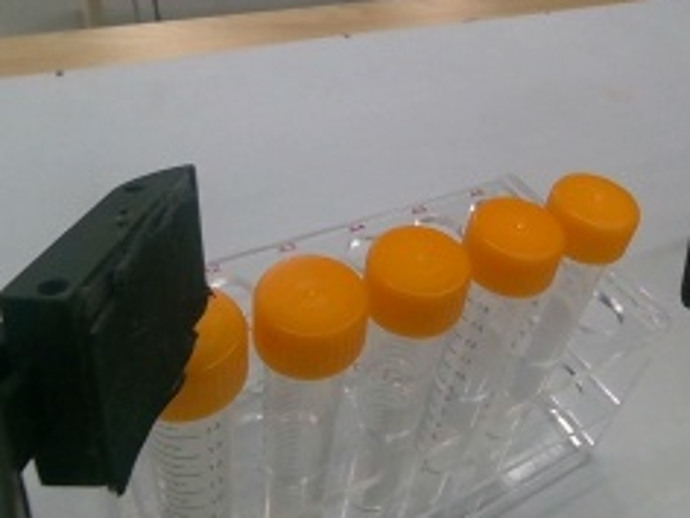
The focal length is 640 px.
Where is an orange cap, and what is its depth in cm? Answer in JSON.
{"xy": [308, 291], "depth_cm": 11.3}
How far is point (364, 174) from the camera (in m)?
0.35
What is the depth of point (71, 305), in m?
0.06
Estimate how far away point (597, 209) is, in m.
0.14
